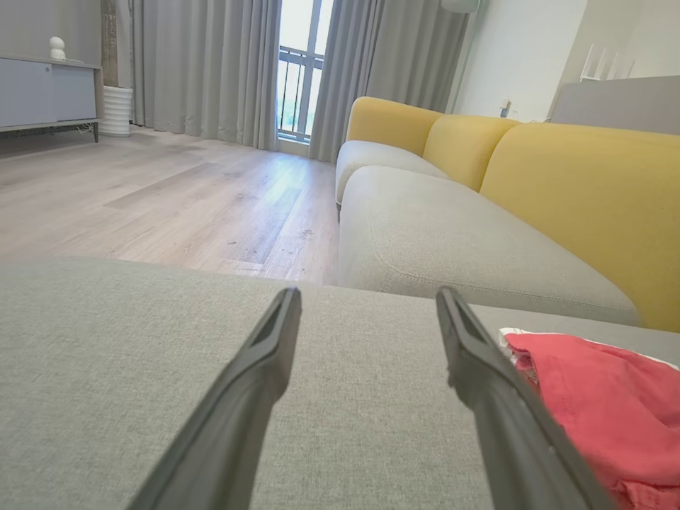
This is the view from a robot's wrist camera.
Measure how far the spot at (486, 47) and the yellow sofa at (656, 205) are from each other. In m, please. Just the number. Answer: 2.48
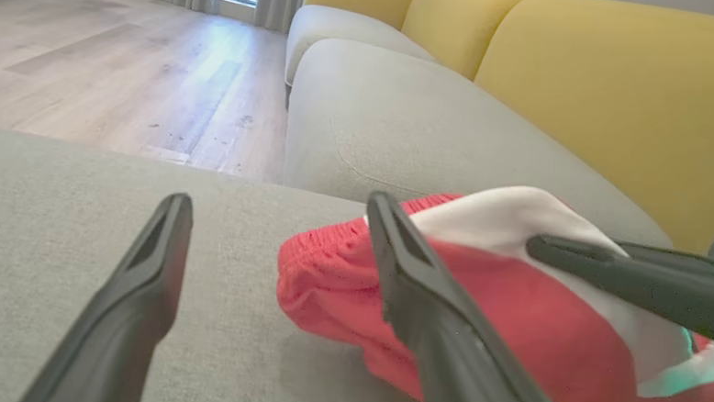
Measure how far the spot at (342, 117) and the sofa at (653, 95) are from each other. In m, please. Just the number. Answer: 0.60
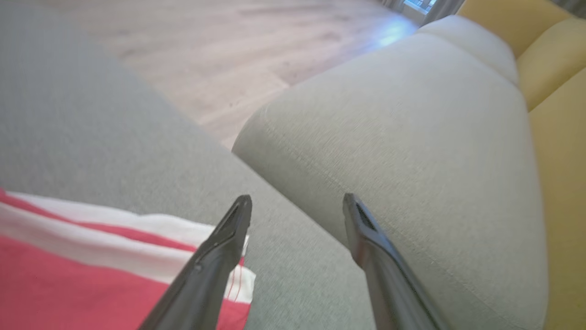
Measure how far the spot at (136, 132) and the wood floor at (205, 55) are from each other. In m, please. Just the number. Answer: 1.01
